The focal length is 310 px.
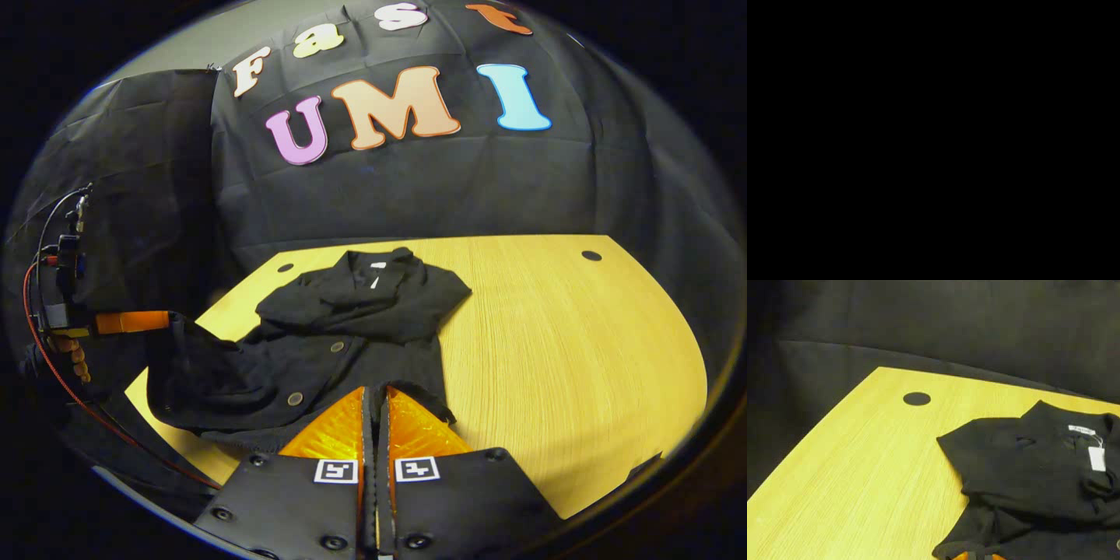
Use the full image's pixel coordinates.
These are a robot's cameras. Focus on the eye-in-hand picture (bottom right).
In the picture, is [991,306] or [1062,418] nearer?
[1062,418]

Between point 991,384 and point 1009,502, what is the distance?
0.421 meters

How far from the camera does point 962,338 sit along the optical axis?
2.526 ft

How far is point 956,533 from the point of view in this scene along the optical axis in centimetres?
29.8

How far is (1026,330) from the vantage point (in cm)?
70.7

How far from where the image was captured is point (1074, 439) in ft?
1.469

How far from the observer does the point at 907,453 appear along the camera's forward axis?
433 mm

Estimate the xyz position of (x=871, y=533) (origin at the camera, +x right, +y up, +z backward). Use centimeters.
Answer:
(-7.2, -13.7, -30.4)

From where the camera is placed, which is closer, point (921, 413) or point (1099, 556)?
point (1099, 556)

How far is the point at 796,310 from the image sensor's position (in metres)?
0.838

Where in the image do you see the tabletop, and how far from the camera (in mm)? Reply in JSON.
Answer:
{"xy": [823, 531], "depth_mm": 300}

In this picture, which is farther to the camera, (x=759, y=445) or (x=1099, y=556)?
(x=759, y=445)

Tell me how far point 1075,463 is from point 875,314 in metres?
0.687

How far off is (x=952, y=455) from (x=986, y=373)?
17.78 inches

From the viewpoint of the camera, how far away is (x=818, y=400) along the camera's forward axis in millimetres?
1002

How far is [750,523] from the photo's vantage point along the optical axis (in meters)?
0.298

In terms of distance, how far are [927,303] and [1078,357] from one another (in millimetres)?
429

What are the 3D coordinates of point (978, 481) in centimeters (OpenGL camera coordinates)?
(4.9, -7.9, -33.3)
